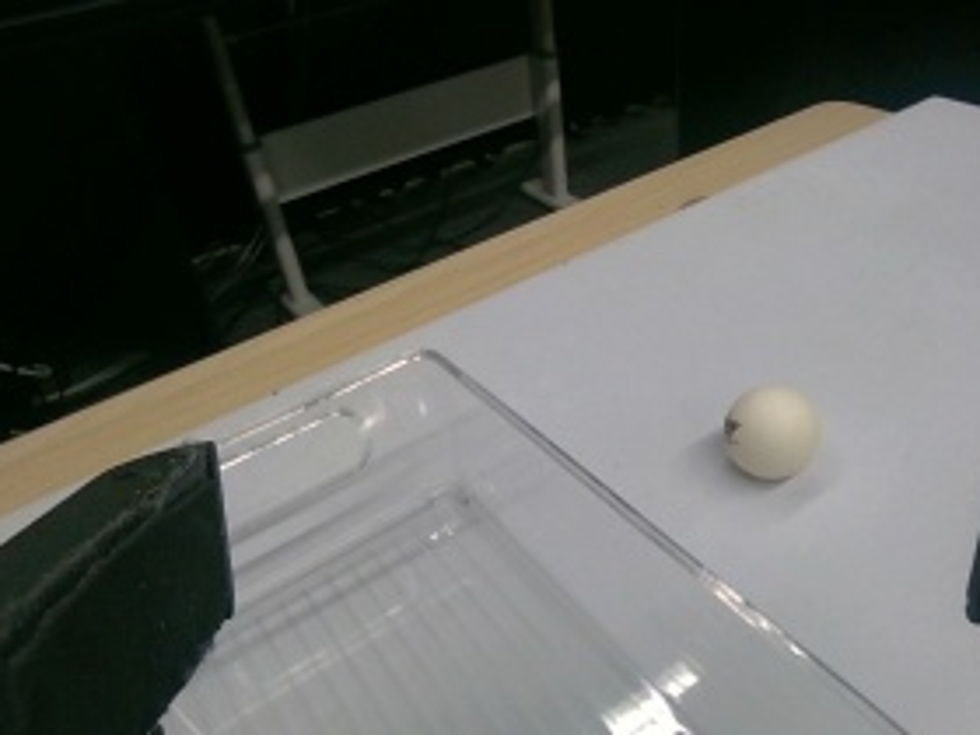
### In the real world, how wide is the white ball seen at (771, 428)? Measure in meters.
The breadth of the white ball seen at (771, 428) is about 0.038 meters.

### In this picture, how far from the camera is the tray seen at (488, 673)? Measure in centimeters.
The depth of the tray seen at (488, 673) is 28.4 centimeters.

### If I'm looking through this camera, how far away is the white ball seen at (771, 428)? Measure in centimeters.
The distance between the lens and the white ball seen at (771, 428) is 31.8 centimeters.

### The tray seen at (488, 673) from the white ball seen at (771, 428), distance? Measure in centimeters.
The vector from the tray seen at (488, 673) to the white ball seen at (771, 428) has a length of 15.2 centimeters.

